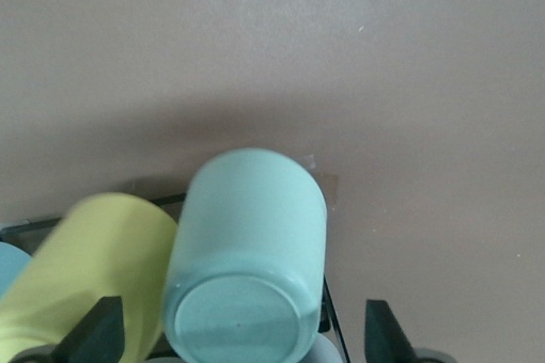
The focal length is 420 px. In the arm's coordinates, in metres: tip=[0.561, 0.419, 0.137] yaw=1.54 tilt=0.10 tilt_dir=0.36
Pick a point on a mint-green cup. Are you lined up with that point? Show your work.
Mint-green cup: pixel (246, 264)
Going straight down, the gripper lands at: (248, 308)
Error right in the image ~ 0.000 m
Error up in the image ~ 0.023 m
Image right, in the arm's axes = (cos(yaw), sin(yaw)) = (cos(1.54), sin(1.54)) = (0.031, 1.000)
Image up, in the arm's axes = (-sin(yaw), cos(yaw)) = (-1.000, 0.031)
Move = error right * image right + error up * image up = 0.000 * (0.031, 1.000) + 0.023 * (-1.000, 0.031) = (-0.023, 0.001) m
Target = tip + move = (0.561, 0.419) + (-0.023, 0.001) = (0.538, 0.420) m
Length of the move = sqrt((-0.023)**2 + 0.001**2) = 0.023 m
Lined up (within 0.02 m)? 0.023 >= 0.02, so no
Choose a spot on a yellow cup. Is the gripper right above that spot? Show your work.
Yellow cup: pixel (75, 274)
Going straight down, the gripper lands at: (248, 308)
Error right in the image ~ -0.071 m
Error up in the image ~ 0.011 m
Image right, in the arm's axes = (cos(yaw), sin(yaw)) = (cos(1.54), sin(1.54)) = (0.031, 1.000)
Image up, in the arm's axes = (-sin(yaw), cos(yaw)) = (-1.000, 0.031)
Move = error right * image right + error up * image up = -0.071 * (0.031, 1.000) + 0.011 * (-1.000, 0.031) = (-0.013, -0.071) m
Target = tip + move = (0.561, 0.419) + (-0.013, -0.071) = (0.548, 0.348) m
Length of the move = sqrt((-0.013)**2 + (-0.071)**2) = 0.072 m
Lined up (within 0.02 m)? 0.072 >= 0.02, so no
